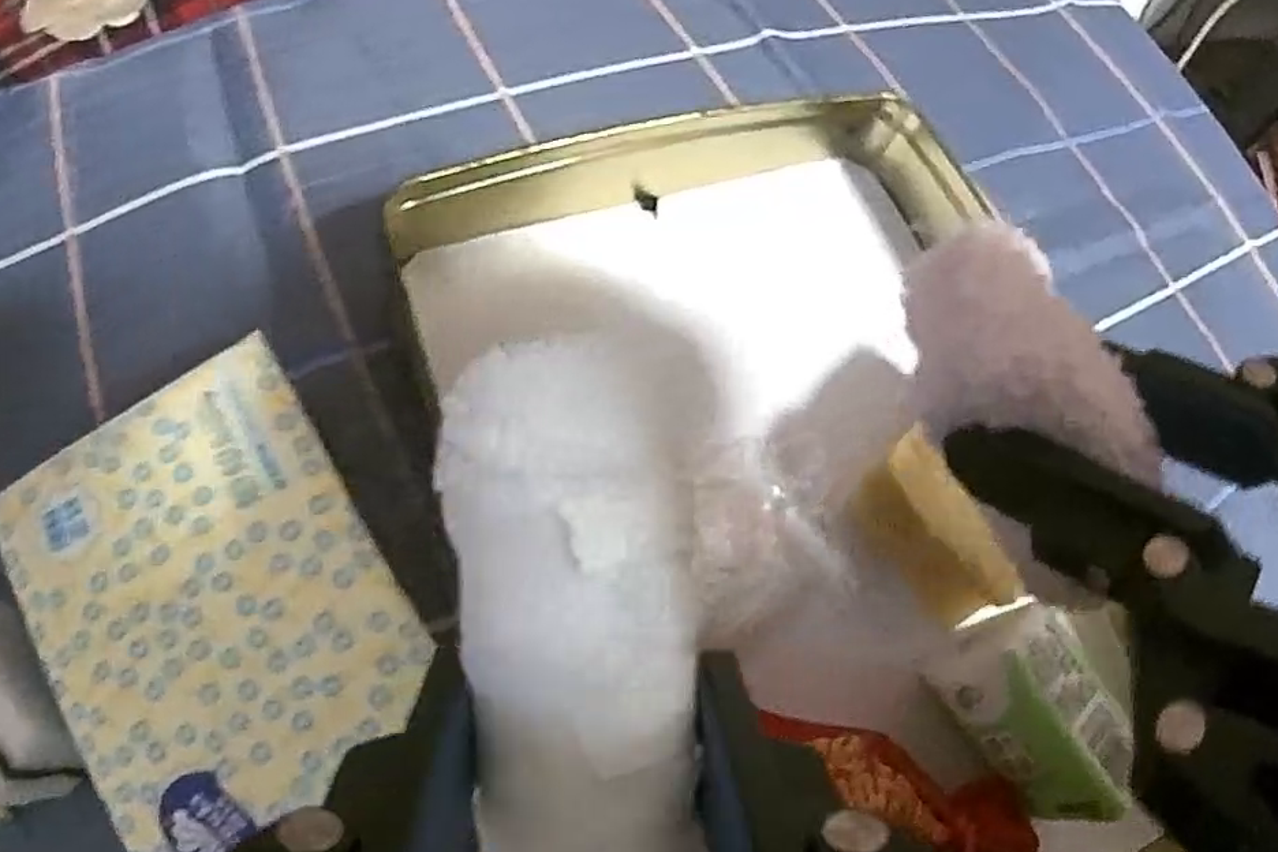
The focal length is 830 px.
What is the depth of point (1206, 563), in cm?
9.8
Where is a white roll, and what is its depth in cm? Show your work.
Pixel: (565, 489)
Opposite edges: (460, 646), (700, 616)
Apparent span = √((700 - 460)² + (646 - 616)²) = 242 px
True span ≈ 3.2 cm
Depth = focal length · true span / apparent span = 830 · 3.2 / 242 = 11.0 cm
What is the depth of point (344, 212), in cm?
28.1
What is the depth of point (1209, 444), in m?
0.118
